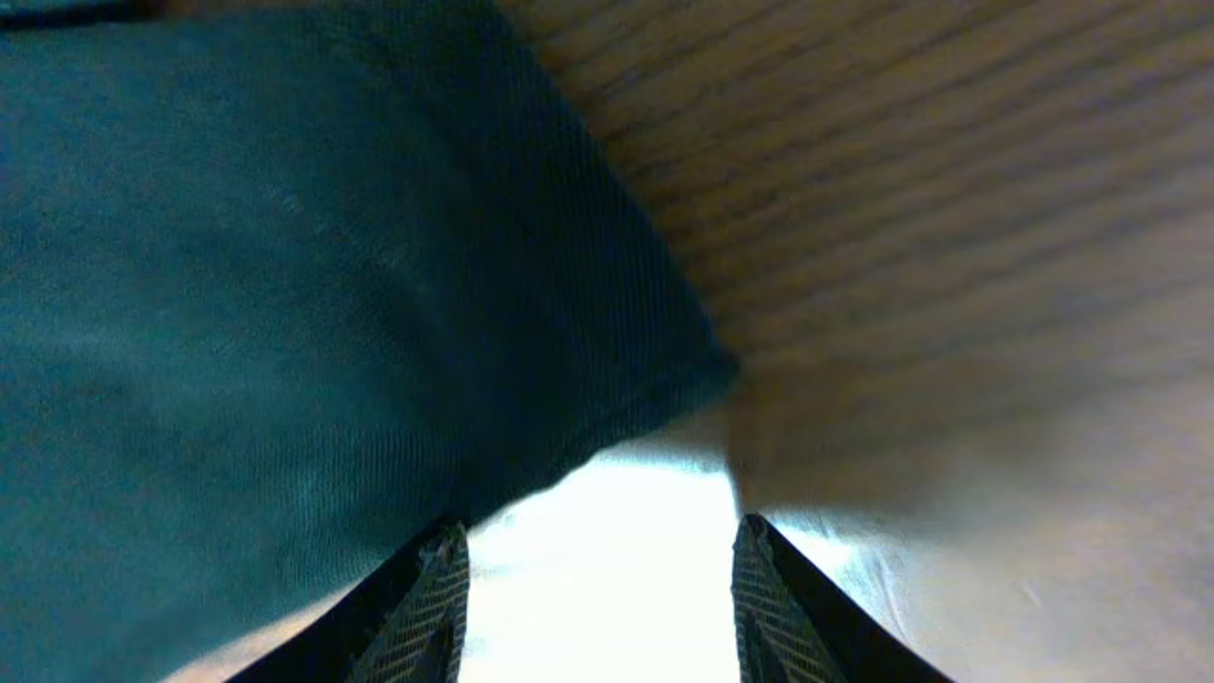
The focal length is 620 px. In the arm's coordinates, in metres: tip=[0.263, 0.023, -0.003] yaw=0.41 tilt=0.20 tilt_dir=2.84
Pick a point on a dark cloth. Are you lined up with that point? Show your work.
Dark cloth: pixel (351, 312)
Going straight down, the gripper lands at: (611, 518)
Offset right in the image: about -0.046 m
Offset up in the image: about 0.034 m
Image right, in the arm's axes = (cos(yaw), sin(yaw)) = (cos(0.41), sin(0.41)) = (0.917, 0.399)
Image up, in the arm's axes = (-sin(yaw), cos(yaw)) = (-0.399, 0.917)
Move = offset right * image right + offset up * image up = -0.046 * (0.917, 0.399) + 0.034 * (-0.399, 0.917) = (-0.056, 0.013) m
New position = tip + move = (0.263, 0.023) + (-0.056, 0.013) = (0.207, 0.036) m
Distance to move = sqrt((-0.056)^2 + 0.013^2) = 0.057 m
Lined up (within 0.02 m)? 0.057 >= 0.02, so no
